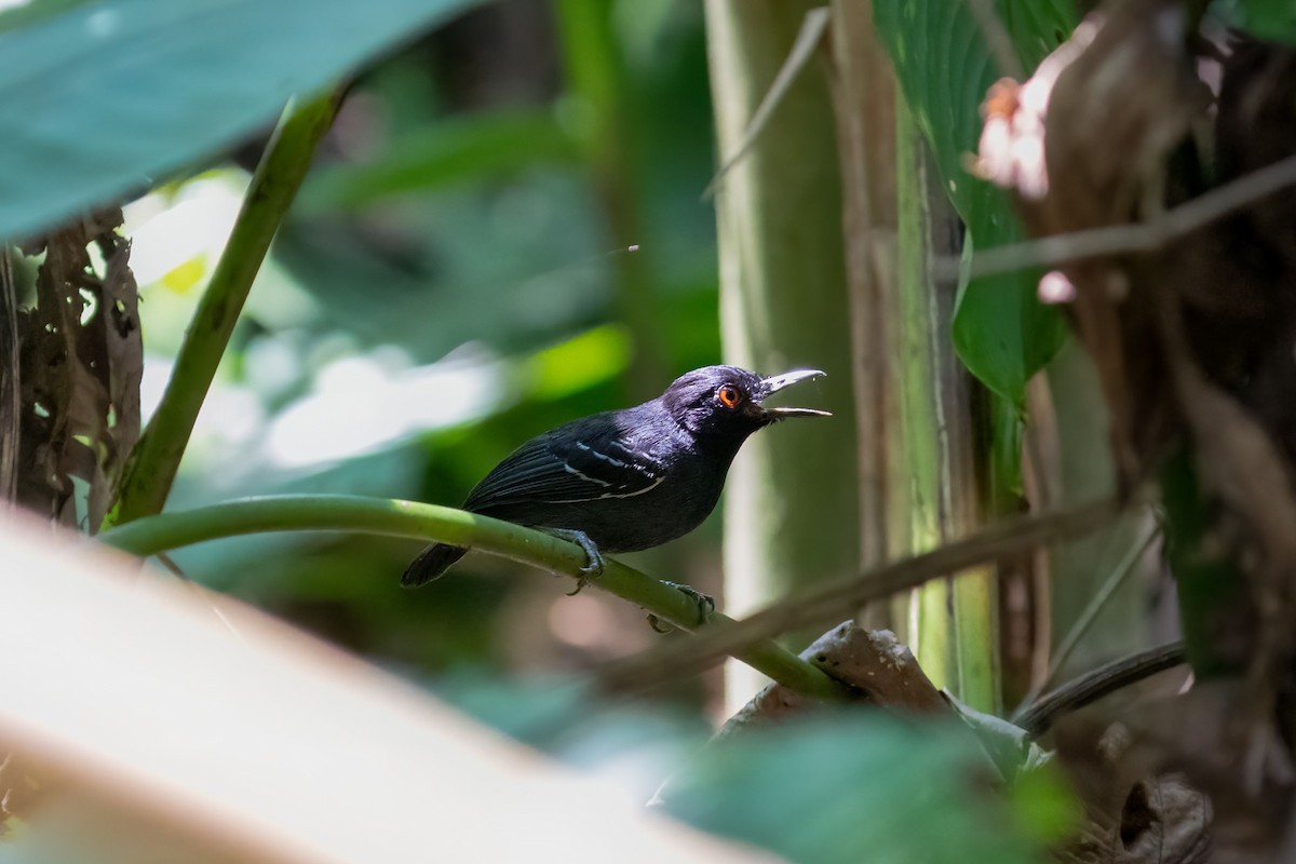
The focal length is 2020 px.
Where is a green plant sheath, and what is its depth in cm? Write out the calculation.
Pixel: (467, 537)
Edge pixels: (104, 531), (845, 692)
Apparent span = √((845 − 104)² + (692 − 531)²) = 758 px
True span ≈ 21.9 cm
Distance from the camera = focal length × true span ÷ apparent span = 2020 × 21.9 ÷ 758 = 58.4 cm
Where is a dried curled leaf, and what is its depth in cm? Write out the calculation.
Pixel: (79, 370)
Edge pixels: (66, 524), (95, 215)
Apparent span = √((95 − 66)² + (524 − 215)²) = 310 px
True span ≈ 10.2 cm
Distance from the camera = focal length × true span ÷ apparent span = 2020 × 10.2 ÷ 310 = 66.5 cm
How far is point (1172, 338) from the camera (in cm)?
53.1
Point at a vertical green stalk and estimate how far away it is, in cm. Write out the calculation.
Pixel: (220, 309)
Edge pixels: (123, 522), (313, 98)
Apparent span = √((313 − 123)² + (522 − 98)²) = 465 px
True span ≈ 15.3 cm
Distance from the camera = focal length × true span ÷ apparent span = 2020 × 15.3 ÷ 465 = 66.5 cm
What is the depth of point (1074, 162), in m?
0.517
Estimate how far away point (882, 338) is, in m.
0.752
